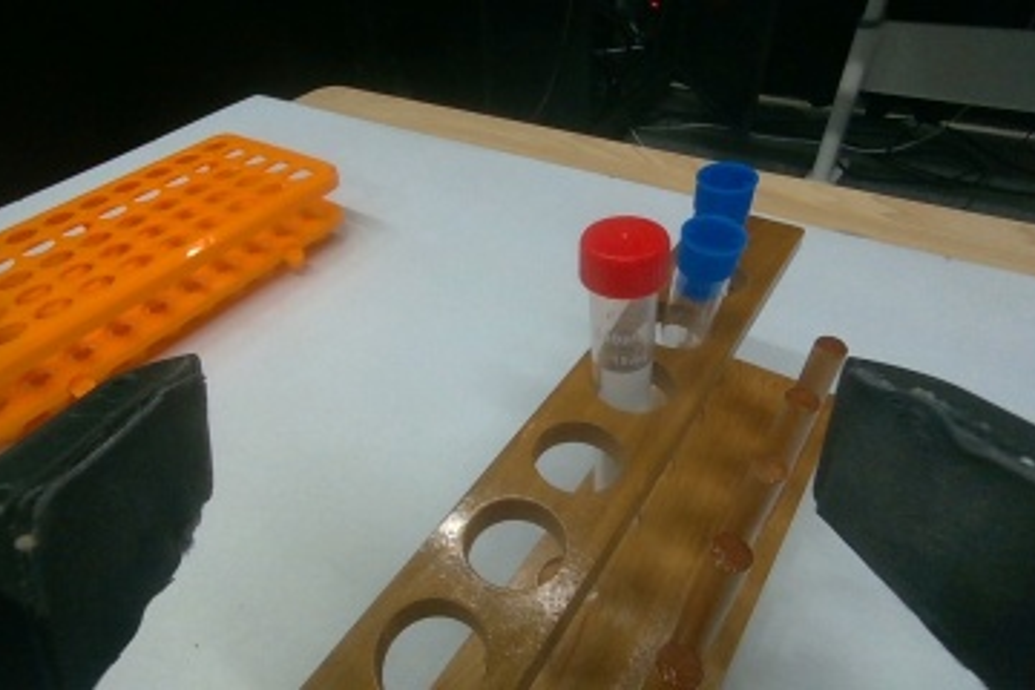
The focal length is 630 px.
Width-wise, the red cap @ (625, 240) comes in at 1.9 centimetres.
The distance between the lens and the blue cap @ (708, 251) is 15.8 centimetres.
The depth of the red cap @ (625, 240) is 14.5 centimetres.
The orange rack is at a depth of 30.5 centimetres.
